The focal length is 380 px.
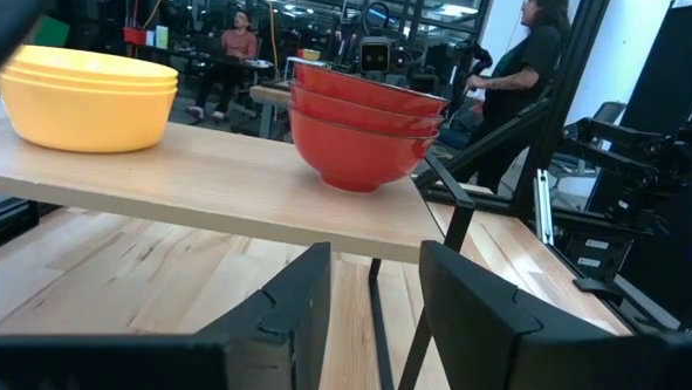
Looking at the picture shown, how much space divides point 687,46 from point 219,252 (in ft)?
9.607

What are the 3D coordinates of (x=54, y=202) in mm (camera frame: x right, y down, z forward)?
(-167, 4, 215)

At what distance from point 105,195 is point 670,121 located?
2864 millimetres

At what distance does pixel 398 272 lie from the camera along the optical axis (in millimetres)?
486

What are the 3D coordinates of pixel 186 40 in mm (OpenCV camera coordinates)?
(-1735, -1684, 4097)

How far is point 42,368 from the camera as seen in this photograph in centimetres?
3.5

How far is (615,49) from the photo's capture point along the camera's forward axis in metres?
2.712

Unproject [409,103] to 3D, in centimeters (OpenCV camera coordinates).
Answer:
(4.1, -5.9, 24.5)

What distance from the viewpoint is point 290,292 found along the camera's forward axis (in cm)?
7.3

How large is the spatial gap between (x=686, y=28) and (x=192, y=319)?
10.116 feet

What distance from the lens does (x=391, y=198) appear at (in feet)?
0.972

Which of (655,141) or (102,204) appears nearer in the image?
(102,204)

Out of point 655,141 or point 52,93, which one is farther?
point 655,141

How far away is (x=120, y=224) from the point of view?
1.535ft

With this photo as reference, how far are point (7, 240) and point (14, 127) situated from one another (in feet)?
0.695

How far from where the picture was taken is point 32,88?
23.3cm

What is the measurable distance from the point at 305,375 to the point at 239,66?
4.225 m

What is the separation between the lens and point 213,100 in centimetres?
448.6

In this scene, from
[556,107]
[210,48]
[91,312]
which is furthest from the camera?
[210,48]

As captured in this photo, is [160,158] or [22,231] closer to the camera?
[160,158]

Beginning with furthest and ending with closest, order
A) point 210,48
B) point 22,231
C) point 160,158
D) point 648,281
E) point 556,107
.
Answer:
point 210,48
point 648,281
point 556,107
point 22,231
point 160,158

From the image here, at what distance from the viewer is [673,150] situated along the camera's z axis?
28.52 inches

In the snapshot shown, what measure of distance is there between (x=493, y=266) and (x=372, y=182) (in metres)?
0.351
